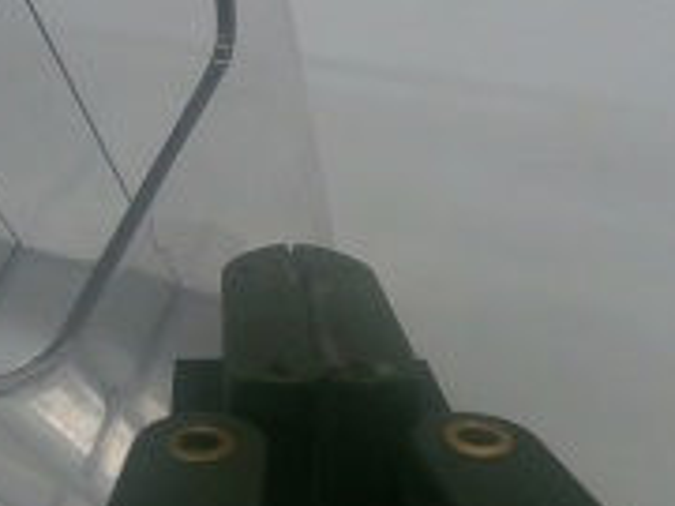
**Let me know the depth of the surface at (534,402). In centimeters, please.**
The camera is 15.3 centimeters from the surface at (534,402).

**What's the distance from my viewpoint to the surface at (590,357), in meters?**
I'd say 0.158 meters.

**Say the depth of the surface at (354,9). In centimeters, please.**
Around 22.3 centimeters.

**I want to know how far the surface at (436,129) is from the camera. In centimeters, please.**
Depth: 19.5 centimeters.

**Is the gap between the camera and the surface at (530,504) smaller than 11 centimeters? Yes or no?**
yes

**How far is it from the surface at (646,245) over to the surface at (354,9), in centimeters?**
About 9.9 centimeters, straight-line.

